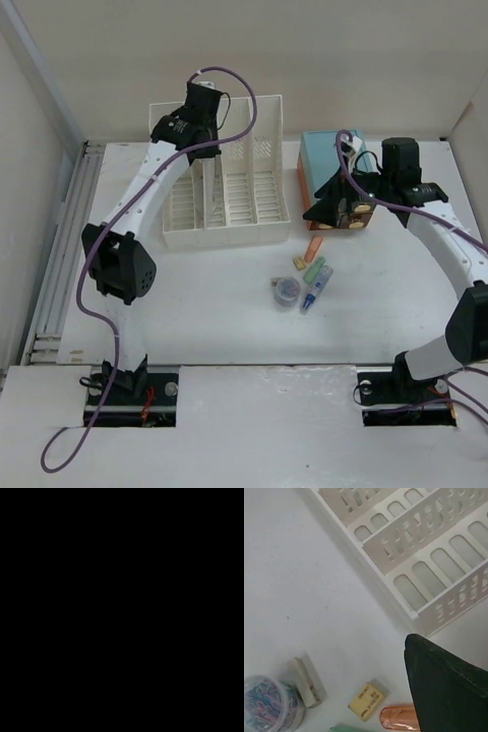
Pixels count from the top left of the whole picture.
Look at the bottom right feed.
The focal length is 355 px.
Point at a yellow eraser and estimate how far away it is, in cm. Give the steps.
Position in the image: (366, 700)
Edge pixels: (357, 713), (377, 688)
Apparent span = √((377 - 357)² + (713 - 688)²) = 32 px
True span ≈ 3.2 cm
Distance from the camera = focal length · true span / apparent span = 355 · 3.2 / 32 = 35.5 cm
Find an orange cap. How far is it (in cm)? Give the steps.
Position in the image: (399, 718)
Edge pixels: (399, 704), (399, 730)
Apparent span = 730 - 704 = 26 px
True span ≈ 2.3 cm
Distance from the camera = focal length · true span / apparent span = 355 · 2.3 / 26 = 31.4 cm
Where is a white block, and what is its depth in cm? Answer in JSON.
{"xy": [308, 679], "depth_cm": 37.6}
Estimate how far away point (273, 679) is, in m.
0.348
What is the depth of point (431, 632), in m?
0.342
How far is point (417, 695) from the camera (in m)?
0.132
